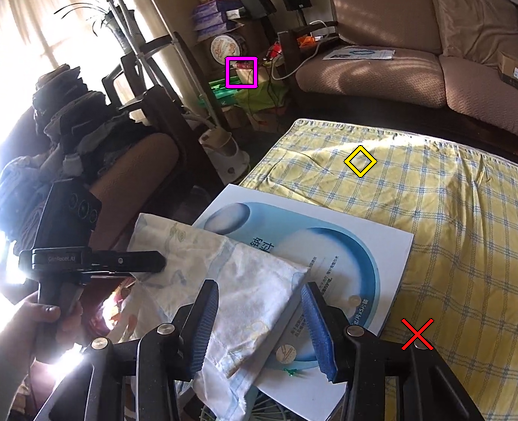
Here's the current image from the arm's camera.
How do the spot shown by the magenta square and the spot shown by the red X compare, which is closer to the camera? The spot shown by the red X.
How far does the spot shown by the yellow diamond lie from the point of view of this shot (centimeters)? 32.6 cm.
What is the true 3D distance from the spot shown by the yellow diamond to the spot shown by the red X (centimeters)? 25.8 cm.
